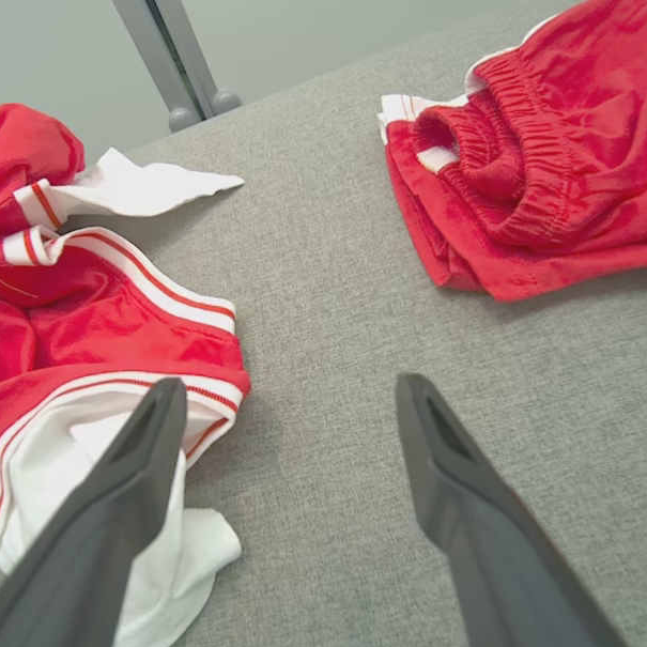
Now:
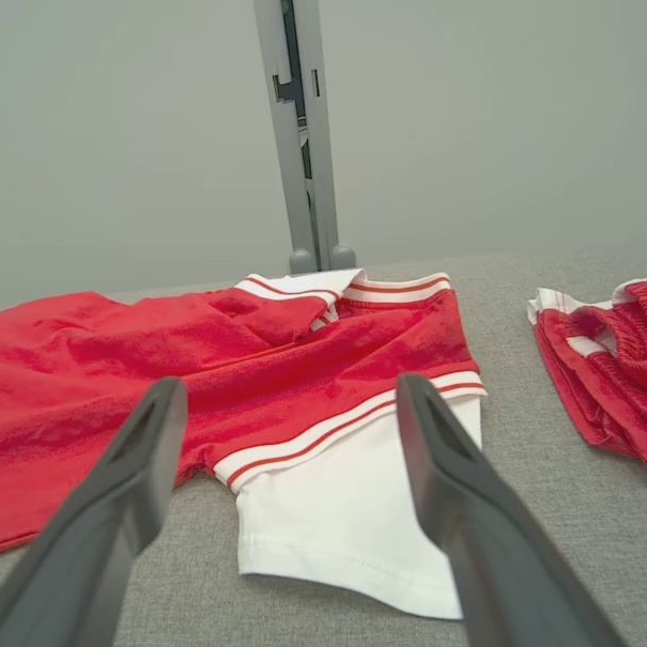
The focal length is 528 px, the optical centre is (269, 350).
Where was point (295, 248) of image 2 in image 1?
[171, 107]
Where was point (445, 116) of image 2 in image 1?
out of view
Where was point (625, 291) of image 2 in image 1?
[475, 75]
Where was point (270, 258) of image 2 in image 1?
[147, 126]
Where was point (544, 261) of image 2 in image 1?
[410, 56]
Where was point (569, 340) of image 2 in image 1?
[420, 156]
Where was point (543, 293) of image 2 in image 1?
[387, 102]
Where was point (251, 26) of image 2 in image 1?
out of view
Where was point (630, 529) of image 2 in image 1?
[480, 381]
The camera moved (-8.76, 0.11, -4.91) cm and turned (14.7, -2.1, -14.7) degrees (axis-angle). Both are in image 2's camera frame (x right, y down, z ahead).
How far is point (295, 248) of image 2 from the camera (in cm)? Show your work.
In image 1: (171, 107)
Lens distortion: small
Without the rotation = (171, 107) rotated by (-14.7, 2.1, 14.7) degrees = (241, 244)
Shift in x = 241 − 295 = -54 px
Pixels from centre = 241 − 269 = -28 px
Depth = (focal length × move right − pixels from centre × move ahead) ÷ shift = (528 × (-8.76) − (-28) × (-4.91)) ÷ (-54) = (-4625.28 − 137.48) ÷ (-54) = -4762.76 ÷ (-54) = 88.2 cm
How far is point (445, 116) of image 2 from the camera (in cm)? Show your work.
In image 1: out of view, so can't triangulate
Estimated depth ≈ 74.2 cm
